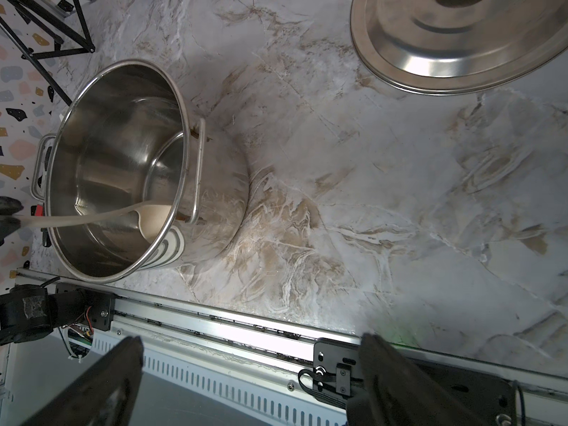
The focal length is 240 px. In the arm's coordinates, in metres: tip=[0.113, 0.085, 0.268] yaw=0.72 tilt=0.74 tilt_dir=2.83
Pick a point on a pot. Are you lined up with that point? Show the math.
Pot: at (109, 147)
Where the gripper would land, going straight down: (334, 280)
Offset right in the image ≈ -0.351 m
Offset up in the image ≈ 0.199 m
Image right, in the arm's axes = (cos(yaw), sin(yaw)) = (cos(0.72), sin(0.72)) = (0.752, 0.659)
Image up, in the arm's axes = (-sin(yaw), cos(yaw)) = (-0.659, 0.752)
Move = offset right × image right + offset up × image up = -0.351 × (0.752, 0.659) + 0.199 × (-0.659, 0.752) = (-0.395, -0.082) m
New position = tip + move = (0.113, 0.085) + (-0.395, -0.082) = (-0.282, 0.003) m
Length of the move = √((-0.395)² + (-0.082)²) = 0.403 m
Lined up (within 0.02 m)? 0.403 ≥ 0.02, so no
